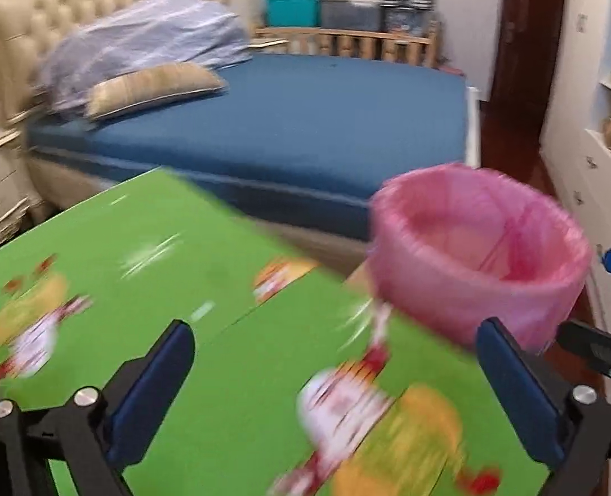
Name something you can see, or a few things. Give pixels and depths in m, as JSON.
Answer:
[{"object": "blue sheet", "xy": [308, 122], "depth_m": 0.957}, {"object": "pink bag", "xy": [477, 251], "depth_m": 0.443}, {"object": "green cartoon-print table", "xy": [179, 262], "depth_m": 0.309}]

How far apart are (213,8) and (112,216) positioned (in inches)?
73.38

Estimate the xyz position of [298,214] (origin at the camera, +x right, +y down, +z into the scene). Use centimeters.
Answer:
(-1.7, -7.7, 80.6)

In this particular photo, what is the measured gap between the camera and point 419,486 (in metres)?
0.160

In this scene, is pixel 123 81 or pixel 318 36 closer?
pixel 123 81

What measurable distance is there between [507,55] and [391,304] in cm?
353.3

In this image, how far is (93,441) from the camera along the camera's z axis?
0.178 feet

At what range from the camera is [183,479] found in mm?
162

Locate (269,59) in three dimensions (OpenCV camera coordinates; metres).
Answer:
(-0.246, -1.167, 1.934)

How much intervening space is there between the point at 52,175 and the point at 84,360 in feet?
4.931

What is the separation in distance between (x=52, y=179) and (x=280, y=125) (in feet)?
3.847

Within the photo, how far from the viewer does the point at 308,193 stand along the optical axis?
76.3cm

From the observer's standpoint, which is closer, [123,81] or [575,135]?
[123,81]

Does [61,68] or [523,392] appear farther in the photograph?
[61,68]

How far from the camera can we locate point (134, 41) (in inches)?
50.97

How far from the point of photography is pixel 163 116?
1042 mm

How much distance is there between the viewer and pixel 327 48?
279.3 centimetres

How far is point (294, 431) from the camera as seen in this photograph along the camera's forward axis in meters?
0.192
